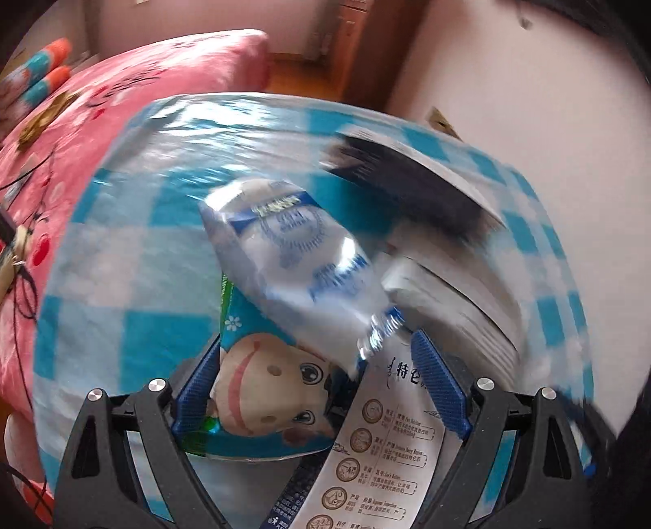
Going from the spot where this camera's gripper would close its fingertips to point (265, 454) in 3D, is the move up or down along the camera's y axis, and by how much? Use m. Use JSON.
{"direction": "down", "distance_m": 0.044}

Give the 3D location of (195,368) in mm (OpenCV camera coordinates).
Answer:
(-48, 39, 81)

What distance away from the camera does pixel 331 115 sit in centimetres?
23.3

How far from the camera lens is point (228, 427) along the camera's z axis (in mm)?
76

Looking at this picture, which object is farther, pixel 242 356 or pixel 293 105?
pixel 293 105

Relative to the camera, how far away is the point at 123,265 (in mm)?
118

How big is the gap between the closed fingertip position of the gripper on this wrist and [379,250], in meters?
0.067

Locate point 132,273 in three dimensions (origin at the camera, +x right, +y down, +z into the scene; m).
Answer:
(-0.113, 0.005, 0.118)

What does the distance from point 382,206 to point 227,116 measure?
17.2 centimetres

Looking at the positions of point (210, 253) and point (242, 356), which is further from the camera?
point (210, 253)

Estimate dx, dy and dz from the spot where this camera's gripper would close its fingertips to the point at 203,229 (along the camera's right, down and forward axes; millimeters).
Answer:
(-74, -57, 13)

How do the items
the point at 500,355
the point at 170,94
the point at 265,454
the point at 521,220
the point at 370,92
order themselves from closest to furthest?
1. the point at 265,454
2. the point at 500,355
3. the point at 521,220
4. the point at 170,94
5. the point at 370,92

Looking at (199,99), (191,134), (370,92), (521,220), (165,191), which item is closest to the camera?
(165,191)

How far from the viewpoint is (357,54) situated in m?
0.993

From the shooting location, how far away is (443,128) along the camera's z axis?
2.782 feet

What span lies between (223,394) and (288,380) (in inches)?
1.00

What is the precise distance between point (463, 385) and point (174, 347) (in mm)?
130

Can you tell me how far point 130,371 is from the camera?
0.310 ft

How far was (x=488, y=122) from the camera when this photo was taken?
60.7 centimetres

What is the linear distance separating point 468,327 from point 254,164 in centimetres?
18.1

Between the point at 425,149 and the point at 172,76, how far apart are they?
0.650 m

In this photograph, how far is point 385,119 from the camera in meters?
0.257

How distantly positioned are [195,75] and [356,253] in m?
0.678

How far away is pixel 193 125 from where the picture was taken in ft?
0.609

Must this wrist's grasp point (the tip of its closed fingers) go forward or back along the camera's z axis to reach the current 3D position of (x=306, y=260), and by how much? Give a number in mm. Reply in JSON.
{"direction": "back", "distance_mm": 31}

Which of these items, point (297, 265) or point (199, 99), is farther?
point (199, 99)

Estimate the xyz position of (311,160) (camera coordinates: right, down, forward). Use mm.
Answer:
(-8, -85, 190)
